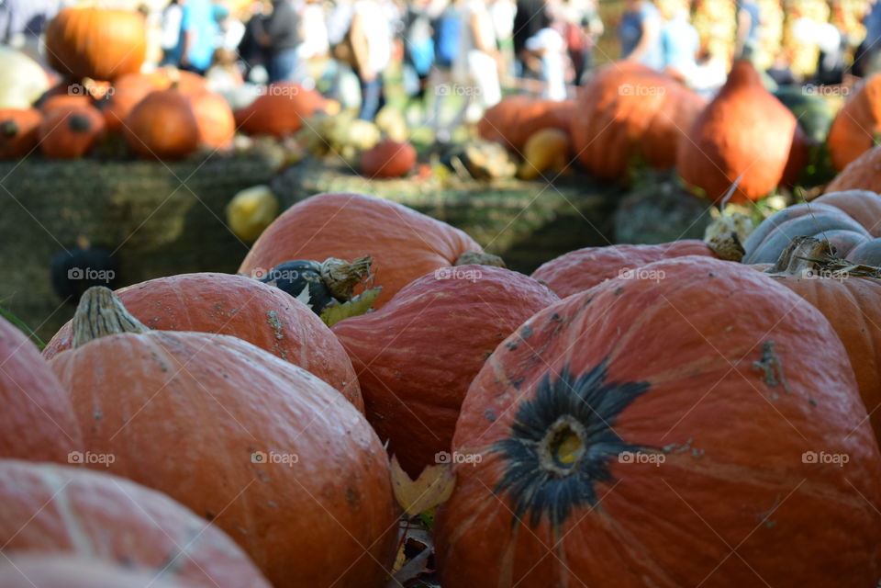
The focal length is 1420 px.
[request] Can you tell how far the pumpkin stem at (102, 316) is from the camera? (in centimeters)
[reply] 119.6 cm
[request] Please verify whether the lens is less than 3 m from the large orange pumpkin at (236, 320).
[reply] yes
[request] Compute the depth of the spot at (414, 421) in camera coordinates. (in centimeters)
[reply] 141.8 cm
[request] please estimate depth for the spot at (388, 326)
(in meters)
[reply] 1.451 m
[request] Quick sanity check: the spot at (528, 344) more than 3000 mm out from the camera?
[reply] no
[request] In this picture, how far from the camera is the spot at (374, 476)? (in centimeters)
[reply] 117.9 cm
